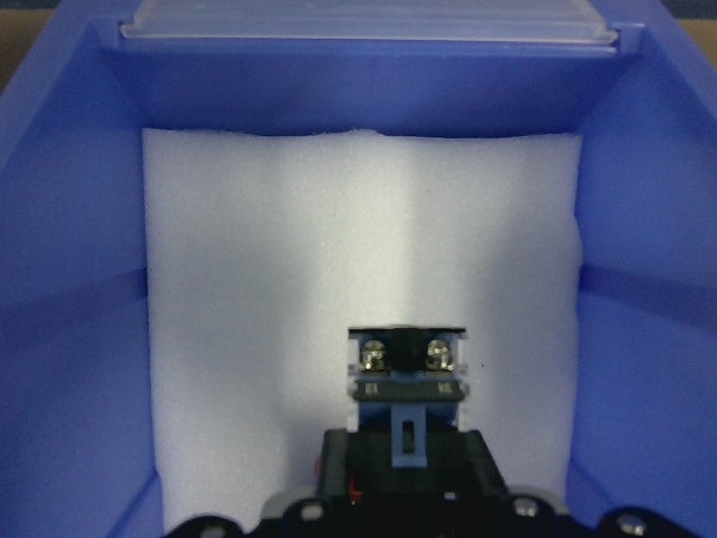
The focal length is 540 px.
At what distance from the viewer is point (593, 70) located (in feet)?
0.626

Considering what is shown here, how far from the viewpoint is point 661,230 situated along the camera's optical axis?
177 millimetres

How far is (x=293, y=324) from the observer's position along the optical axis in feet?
0.744

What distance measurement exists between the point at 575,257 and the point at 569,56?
83 mm

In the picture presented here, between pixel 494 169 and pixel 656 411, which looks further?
pixel 494 169

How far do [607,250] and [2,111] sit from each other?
20.4 cm

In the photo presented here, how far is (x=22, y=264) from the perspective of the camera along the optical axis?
0.137 metres

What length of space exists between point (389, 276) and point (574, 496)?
12.5 centimetres

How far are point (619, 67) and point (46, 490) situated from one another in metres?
0.224

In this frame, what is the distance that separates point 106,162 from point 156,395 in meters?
0.099

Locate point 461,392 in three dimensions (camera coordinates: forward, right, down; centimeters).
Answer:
(14.3, 2.7, 3.2)

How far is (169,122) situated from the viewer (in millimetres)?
212

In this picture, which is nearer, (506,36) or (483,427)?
(506,36)

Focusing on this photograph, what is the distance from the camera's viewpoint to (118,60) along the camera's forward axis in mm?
179

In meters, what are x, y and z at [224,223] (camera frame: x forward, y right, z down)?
(0.221, -0.054, -0.019)

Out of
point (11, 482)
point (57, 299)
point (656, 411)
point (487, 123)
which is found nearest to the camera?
point (11, 482)

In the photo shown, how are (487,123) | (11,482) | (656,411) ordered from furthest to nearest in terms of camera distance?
(487,123), (656,411), (11,482)

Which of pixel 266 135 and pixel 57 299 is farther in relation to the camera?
pixel 266 135

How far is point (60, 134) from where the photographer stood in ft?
0.505

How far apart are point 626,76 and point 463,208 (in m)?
0.076

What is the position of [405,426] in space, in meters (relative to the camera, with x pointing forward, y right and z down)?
(0.142, 0.012, 0.041)

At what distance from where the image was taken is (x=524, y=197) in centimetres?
22.4

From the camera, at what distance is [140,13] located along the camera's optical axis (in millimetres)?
178
